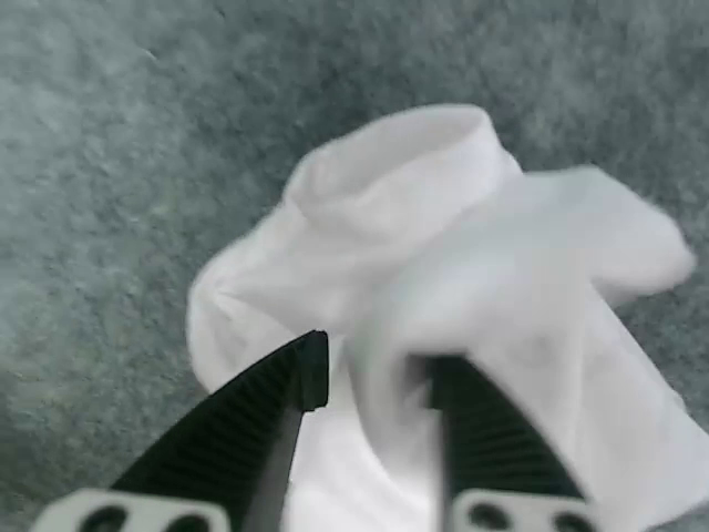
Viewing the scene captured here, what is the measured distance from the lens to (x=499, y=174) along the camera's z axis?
142mm

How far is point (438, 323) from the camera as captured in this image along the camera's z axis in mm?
137

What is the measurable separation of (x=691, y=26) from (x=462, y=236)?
8.9cm

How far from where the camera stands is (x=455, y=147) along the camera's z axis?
0.448ft

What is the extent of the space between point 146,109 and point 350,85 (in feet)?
0.20

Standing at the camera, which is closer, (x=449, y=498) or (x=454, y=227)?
(x=449, y=498)

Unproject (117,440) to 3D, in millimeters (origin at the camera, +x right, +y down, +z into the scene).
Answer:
(-92, 64, 185)

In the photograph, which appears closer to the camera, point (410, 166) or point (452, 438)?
point (452, 438)

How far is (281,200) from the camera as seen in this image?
0.15m

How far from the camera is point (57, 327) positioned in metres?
0.17

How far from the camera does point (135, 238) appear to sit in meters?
0.16

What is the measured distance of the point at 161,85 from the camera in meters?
0.14

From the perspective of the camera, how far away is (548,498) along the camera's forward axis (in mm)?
76

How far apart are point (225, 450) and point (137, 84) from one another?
0.356 ft

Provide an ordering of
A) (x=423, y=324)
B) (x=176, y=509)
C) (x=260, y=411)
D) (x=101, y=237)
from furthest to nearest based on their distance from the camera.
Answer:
(x=101, y=237), (x=423, y=324), (x=260, y=411), (x=176, y=509)

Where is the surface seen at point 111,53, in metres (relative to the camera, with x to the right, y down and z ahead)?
(-0.071, -0.060, 0.140)

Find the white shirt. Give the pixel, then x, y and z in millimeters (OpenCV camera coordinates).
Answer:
(443, 222), at (22, -13, 143)

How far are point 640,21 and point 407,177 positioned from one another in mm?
79
